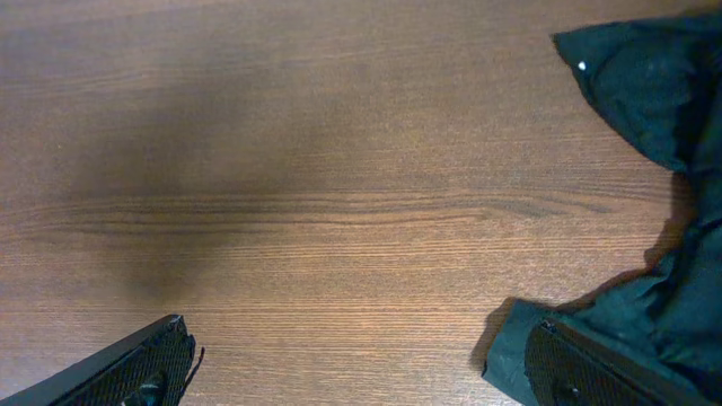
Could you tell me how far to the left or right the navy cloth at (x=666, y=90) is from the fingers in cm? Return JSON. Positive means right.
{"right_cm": 26.2}
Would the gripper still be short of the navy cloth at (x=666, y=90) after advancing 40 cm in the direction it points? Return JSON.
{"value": false}
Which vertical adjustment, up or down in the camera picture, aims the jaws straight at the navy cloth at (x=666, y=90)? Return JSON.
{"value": "up"}
